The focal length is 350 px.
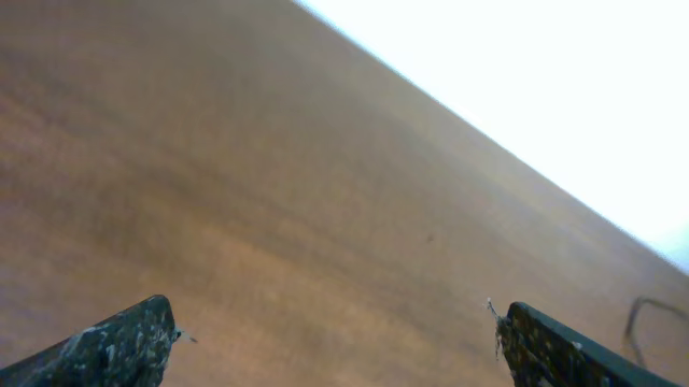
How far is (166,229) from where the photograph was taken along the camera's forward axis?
20.6 centimetres

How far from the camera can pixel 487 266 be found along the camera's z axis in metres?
0.36

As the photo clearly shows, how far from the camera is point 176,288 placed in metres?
0.19

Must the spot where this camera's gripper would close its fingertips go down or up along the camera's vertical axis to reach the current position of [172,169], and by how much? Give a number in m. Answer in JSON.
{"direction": "up", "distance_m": 0.050}

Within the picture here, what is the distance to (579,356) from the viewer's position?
0.223ft

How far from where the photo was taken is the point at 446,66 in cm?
55.0

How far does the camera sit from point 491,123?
596 millimetres

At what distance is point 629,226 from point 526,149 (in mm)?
281

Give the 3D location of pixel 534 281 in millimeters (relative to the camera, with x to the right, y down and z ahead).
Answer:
(211, 97, 387)

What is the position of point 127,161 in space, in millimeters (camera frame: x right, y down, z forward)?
(-139, -21, 221)

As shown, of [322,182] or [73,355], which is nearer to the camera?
[73,355]

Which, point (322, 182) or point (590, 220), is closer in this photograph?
point (322, 182)

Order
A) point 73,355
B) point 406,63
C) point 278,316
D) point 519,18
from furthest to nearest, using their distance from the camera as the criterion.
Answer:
point 406,63, point 519,18, point 278,316, point 73,355

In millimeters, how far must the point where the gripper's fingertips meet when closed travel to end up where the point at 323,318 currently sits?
138

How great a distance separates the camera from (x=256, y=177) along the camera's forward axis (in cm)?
26.8

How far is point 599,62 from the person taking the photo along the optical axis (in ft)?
1.66

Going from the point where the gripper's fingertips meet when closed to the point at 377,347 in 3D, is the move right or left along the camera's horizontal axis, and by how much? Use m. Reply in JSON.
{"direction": "right", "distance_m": 0.022}

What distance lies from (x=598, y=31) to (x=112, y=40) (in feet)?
1.93

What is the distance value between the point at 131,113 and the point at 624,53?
61.9cm

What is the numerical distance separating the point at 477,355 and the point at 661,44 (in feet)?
1.68

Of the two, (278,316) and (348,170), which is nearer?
(278,316)

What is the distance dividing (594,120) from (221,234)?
0.61 meters

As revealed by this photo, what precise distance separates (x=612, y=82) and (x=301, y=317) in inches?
22.79

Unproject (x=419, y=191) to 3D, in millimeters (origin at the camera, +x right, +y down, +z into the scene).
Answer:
(79, -2, 377)

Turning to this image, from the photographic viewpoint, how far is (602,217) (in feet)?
2.16

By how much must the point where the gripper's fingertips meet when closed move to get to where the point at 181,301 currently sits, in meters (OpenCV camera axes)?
(-0.087, 0.024, 0.091)

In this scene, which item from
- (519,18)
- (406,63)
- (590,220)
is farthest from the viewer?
(590,220)
